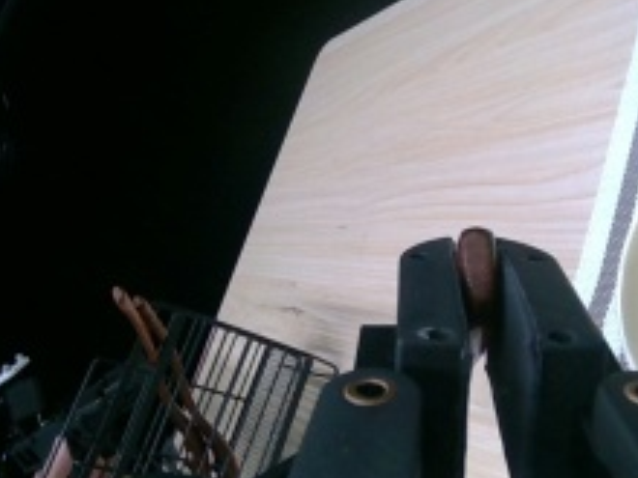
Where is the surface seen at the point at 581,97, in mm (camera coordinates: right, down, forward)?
(158, -86, 363)

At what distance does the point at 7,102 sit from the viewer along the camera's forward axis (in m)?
1.165

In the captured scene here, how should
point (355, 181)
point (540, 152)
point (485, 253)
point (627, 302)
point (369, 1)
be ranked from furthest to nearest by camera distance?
point (369, 1) → point (355, 181) → point (540, 152) → point (627, 302) → point (485, 253)

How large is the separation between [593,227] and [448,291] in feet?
0.854

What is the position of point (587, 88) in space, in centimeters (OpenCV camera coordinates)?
(16.1, -9.1, 36.1)

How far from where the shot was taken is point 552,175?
0.358 metres

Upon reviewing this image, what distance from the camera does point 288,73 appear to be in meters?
1.376

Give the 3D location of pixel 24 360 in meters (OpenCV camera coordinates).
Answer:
(-0.259, 0.109, 0.601)

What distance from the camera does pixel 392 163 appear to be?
529mm

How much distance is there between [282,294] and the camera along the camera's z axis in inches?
24.28

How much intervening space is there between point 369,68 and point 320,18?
0.809m

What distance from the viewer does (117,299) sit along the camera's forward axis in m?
0.380

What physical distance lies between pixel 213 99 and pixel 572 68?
1.021m

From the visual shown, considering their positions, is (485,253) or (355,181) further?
(355,181)

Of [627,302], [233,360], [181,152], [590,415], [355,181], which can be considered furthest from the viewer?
[181,152]

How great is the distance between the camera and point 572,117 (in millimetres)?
362

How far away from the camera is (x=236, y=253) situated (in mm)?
1358

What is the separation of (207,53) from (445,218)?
991 mm

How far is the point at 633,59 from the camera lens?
1.104ft

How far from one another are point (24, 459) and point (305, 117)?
1.463 feet

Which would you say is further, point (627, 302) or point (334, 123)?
point (334, 123)

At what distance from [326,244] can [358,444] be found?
0.516 meters

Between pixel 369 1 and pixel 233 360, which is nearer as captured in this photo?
pixel 233 360
